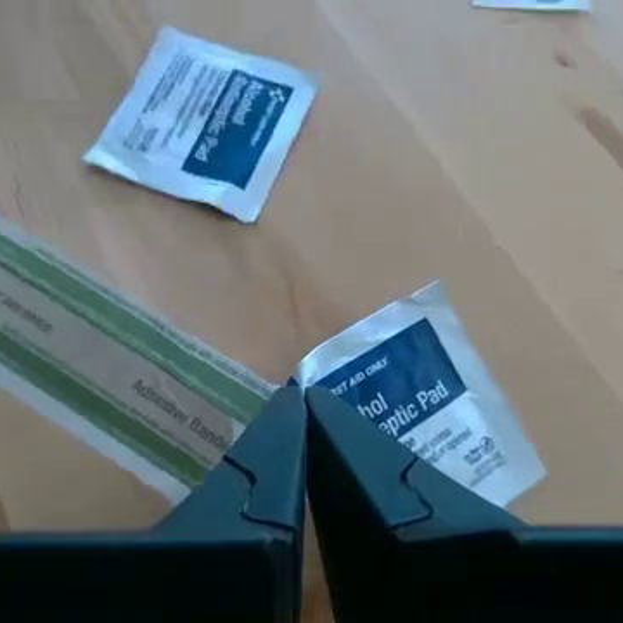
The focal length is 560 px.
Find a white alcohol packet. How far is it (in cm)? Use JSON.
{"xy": [201, 130], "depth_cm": 15.7}
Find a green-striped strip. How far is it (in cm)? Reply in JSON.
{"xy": [51, 379], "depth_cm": 13.2}
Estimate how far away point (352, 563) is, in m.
0.07
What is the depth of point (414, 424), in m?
0.13
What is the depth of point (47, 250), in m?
0.14
